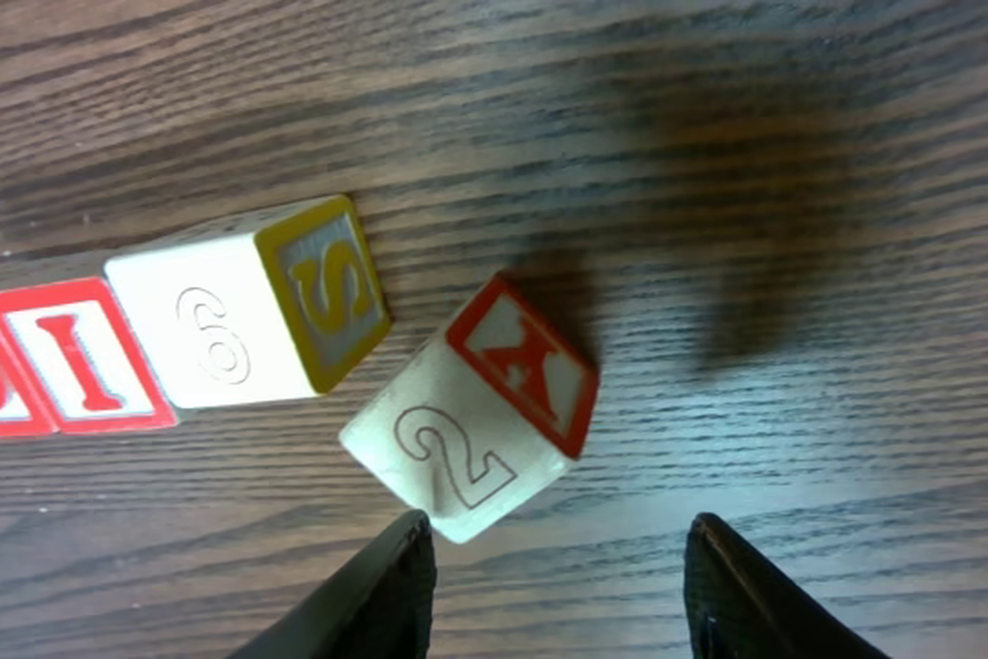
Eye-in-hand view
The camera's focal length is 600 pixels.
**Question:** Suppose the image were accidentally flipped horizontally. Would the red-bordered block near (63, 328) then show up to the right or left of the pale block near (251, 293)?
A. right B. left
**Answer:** A. right

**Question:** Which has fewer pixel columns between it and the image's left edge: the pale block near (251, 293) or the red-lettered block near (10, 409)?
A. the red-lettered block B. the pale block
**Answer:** A. the red-lettered block

